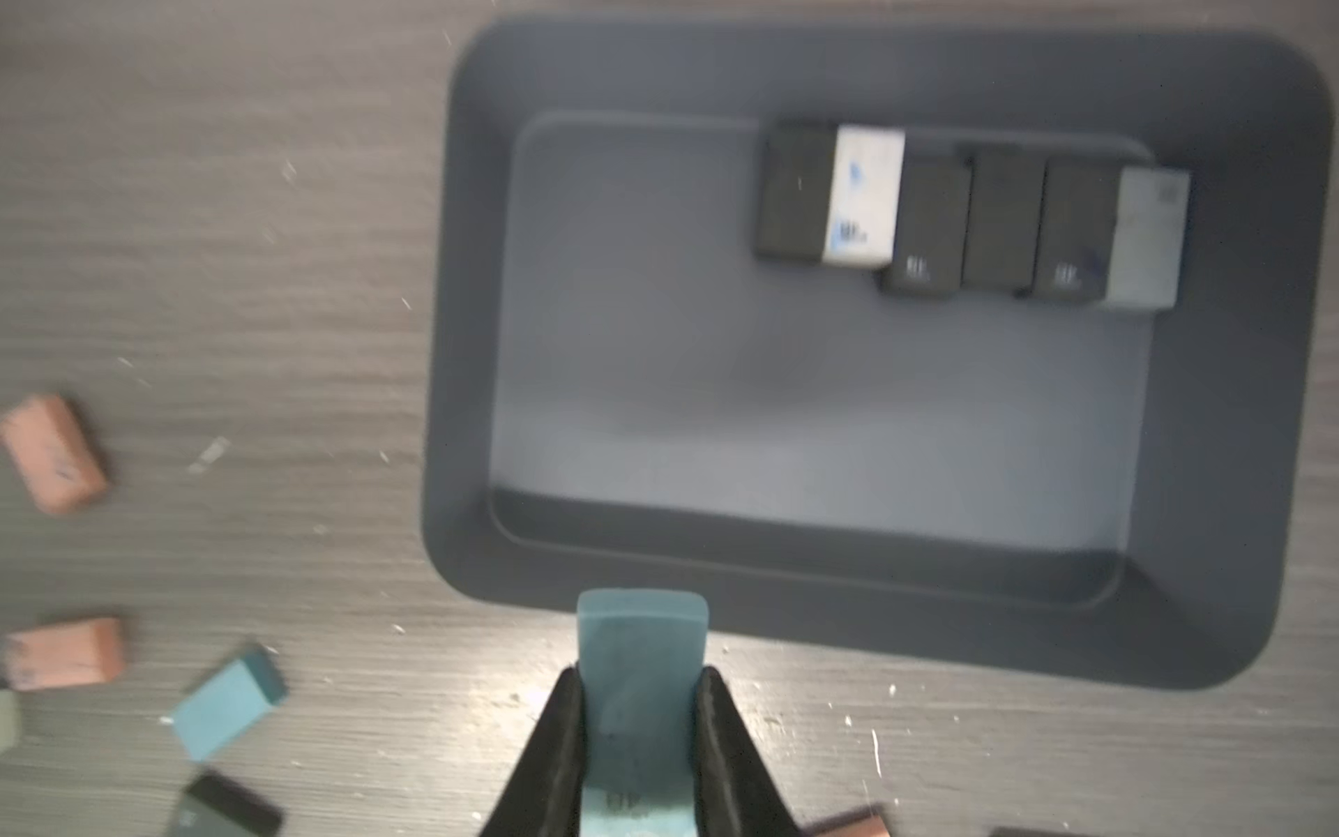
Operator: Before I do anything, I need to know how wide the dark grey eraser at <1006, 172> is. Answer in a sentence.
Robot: The dark grey eraser at <1006, 172> is roughly 2.4 centimeters across.
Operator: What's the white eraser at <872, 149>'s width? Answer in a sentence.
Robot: The width of the white eraser at <872, 149> is 2.4 centimeters.
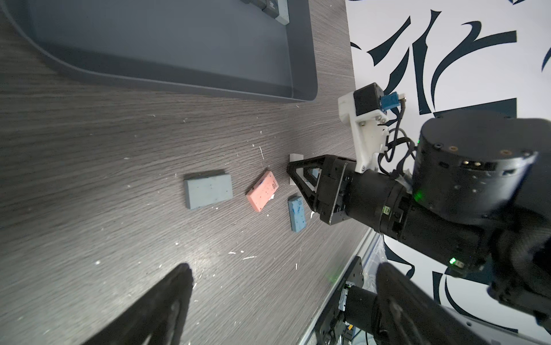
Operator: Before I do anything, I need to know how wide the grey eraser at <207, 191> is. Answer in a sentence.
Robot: The grey eraser at <207, 191> is roughly 2.5 centimeters across.
